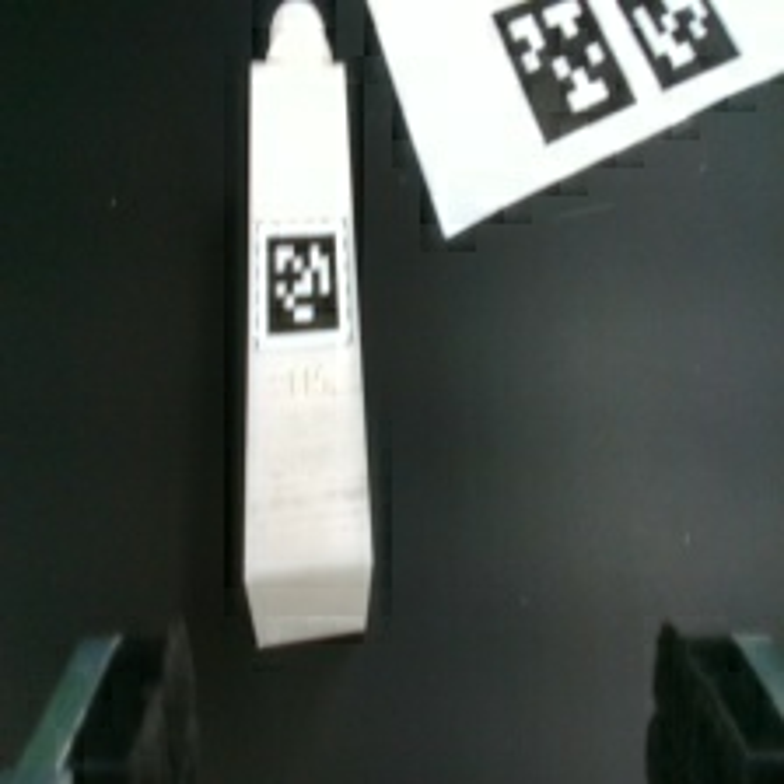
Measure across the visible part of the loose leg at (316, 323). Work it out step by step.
True span ≈ 3.0 cm
Edge pixels: (250, 323), (358, 323)
Span in the image = 358 − 250 = 108 px
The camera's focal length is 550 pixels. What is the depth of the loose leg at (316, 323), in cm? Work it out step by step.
Depth = focal length × true span ÷ span in the image = 550 × 3.0 ÷ 108 = 15.3 cm
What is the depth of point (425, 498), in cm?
17.7
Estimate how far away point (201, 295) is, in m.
0.193
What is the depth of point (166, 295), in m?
0.192
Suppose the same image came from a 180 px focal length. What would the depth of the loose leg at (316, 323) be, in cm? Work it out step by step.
Depth = focal length × true span ÷ span in the image = 180 × 3.0 ÷ 108 = 5.0 cm
